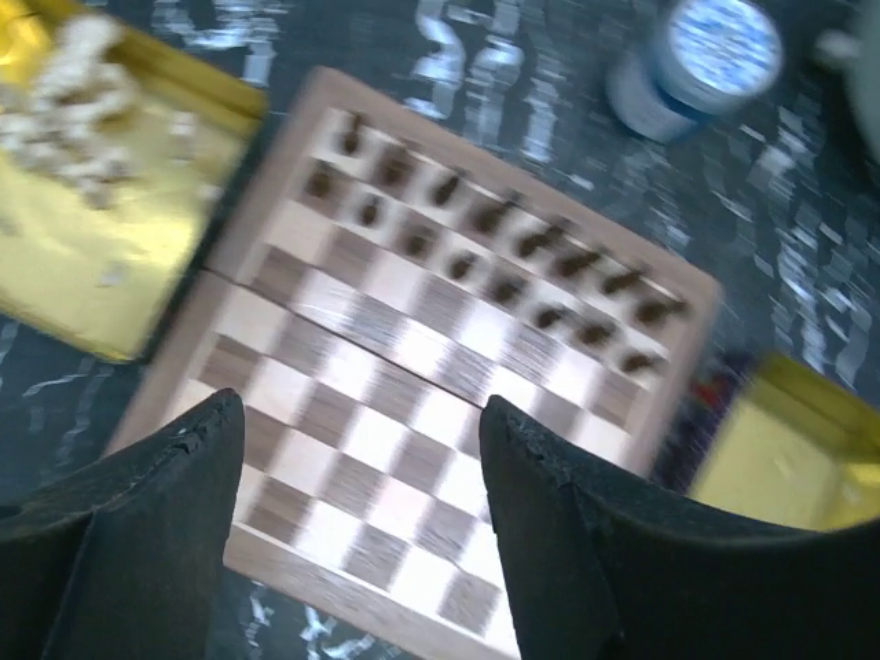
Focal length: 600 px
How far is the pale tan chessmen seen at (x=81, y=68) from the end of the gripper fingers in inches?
Approximately 11.2 inches
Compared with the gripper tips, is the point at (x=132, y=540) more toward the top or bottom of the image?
Bottom
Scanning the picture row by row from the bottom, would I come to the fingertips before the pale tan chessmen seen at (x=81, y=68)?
Yes
